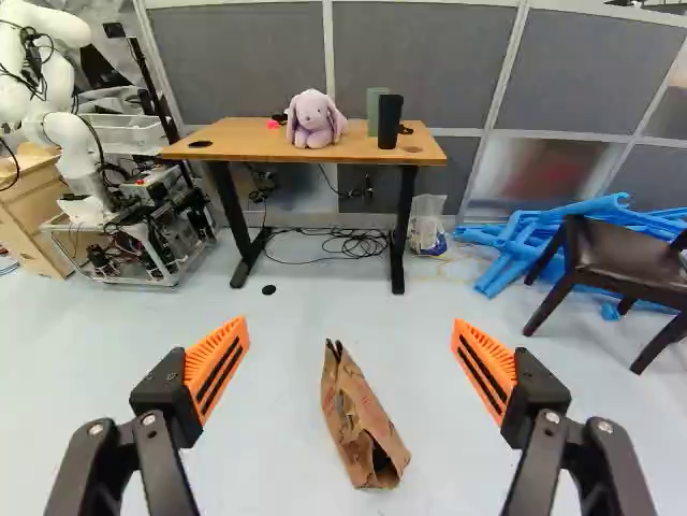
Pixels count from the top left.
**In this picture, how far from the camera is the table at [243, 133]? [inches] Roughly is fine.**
44 inches

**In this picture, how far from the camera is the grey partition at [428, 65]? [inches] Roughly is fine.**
48 inches

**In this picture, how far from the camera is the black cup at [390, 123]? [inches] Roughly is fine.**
37 inches

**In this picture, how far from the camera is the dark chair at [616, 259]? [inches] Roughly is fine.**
36 inches

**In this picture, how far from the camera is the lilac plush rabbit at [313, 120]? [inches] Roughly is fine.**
35 inches

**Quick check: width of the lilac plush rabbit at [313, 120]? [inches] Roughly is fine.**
8 inches

